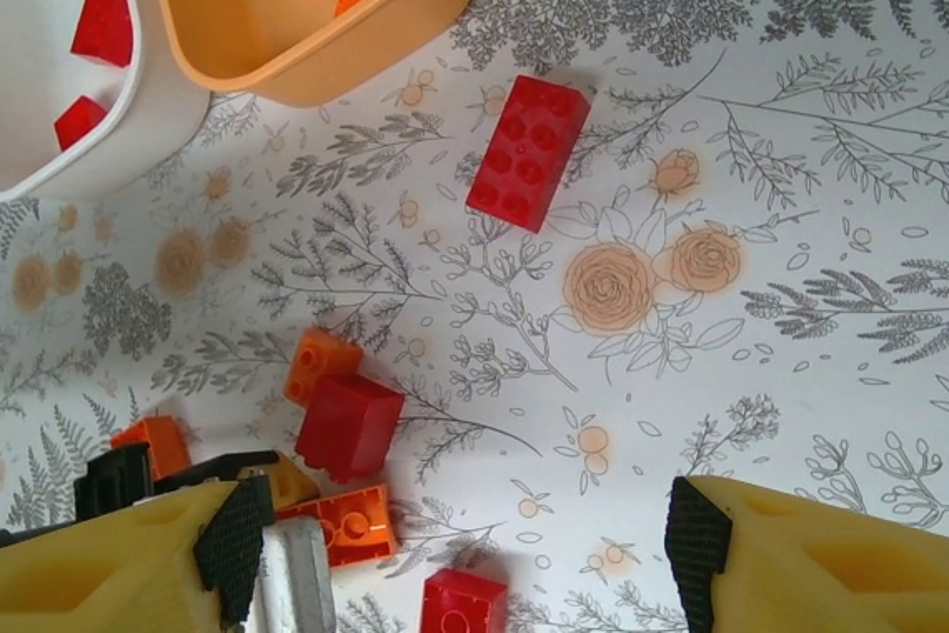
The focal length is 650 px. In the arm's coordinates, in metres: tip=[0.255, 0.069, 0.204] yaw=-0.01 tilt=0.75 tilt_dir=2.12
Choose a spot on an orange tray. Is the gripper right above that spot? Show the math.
Orange tray: pixel (253, 27)
Where the gripper would land: (667, 420)
Gap right in the image ≈ -0.218 m
Gap up in the image ≈ 0.225 m
Image right, in the arm's axes = (cos(yaw), sin(yaw)) = (cos(-0.01), sin(-0.01)) = (1.000, -0.010)
Image up, in the arm's axes = (-sin(yaw), cos(yaw)) = (0.010, 1.000)
Move = gap right × image right + gap up × image up = -0.218 × (1.000, -0.010) + 0.225 × (0.010, 1.000) = (-0.216, 0.227) m
Goal = tip + move = (0.255, 0.069) + (-0.216, 0.227) = (0.039, 0.296) m
Length of the move = √((-0.216)² + 0.227²) = 0.313 m
Lined up (within 0.02 m)? 0.313 ≥ 0.02, so no
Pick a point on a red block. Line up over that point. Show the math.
Red block: pixel (541, 120)
Where the gripper would land: (667, 420)
Gap right in the image ≈ -0.041 m
Gap up in the image ≈ 0.129 m
Image right, in the arm's axes = (cos(yaw), sin(yaw)) = (cos(-0.01), sin(-0.01)) = (1.000, -0.010)
Image up, in the arm's axes = (-sin(yaw), cos(yaw)) = (0.010, 1.000)
Move = gap right × image right + gap up × image up = -0.041 × (1.000, -0.010) + 0.129 × (0.010, 1.000) = (-0.040, 0.129) m
Goal = tip + move = (0.255, 0.069) + (-0.040, 0.129) = (0.215, 0.198) m
Length of the move = √((-0.040)² + 0.129²) = 0.135 m
Lined up to begin with (within 0.02 m)? 0.135 ≥ 0.02, so no
